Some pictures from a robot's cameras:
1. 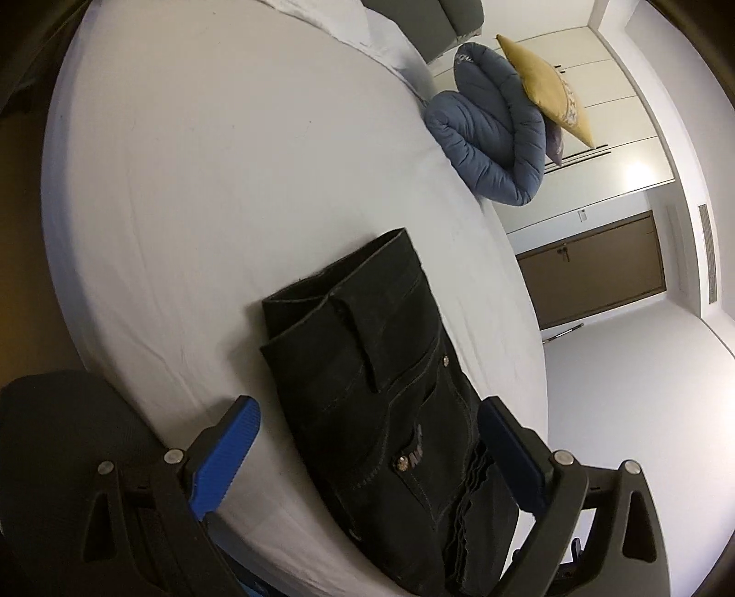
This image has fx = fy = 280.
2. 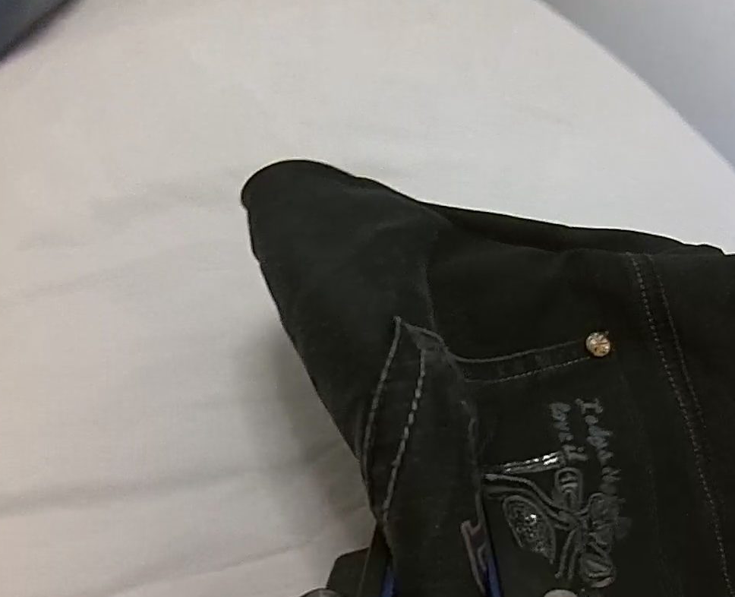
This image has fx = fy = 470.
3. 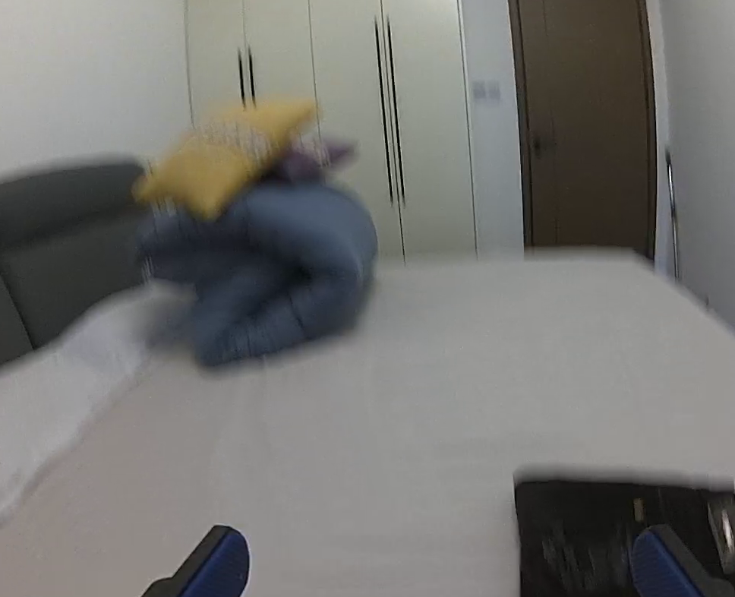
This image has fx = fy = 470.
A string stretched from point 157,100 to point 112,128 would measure 0.440 m.
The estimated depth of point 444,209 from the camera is 3.059 m.
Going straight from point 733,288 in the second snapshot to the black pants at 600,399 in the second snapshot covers 0.092 m.
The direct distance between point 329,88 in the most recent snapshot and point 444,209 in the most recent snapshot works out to 1.110 m.
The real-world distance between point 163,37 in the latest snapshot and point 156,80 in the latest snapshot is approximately 0.334 m.
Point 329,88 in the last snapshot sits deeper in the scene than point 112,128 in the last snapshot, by 0.674 m.
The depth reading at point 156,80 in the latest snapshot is 2.400 m.
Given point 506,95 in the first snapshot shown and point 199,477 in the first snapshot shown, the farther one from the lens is point 506,95 in the first snapshot shown.
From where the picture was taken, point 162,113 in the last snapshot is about 2.482 m away.
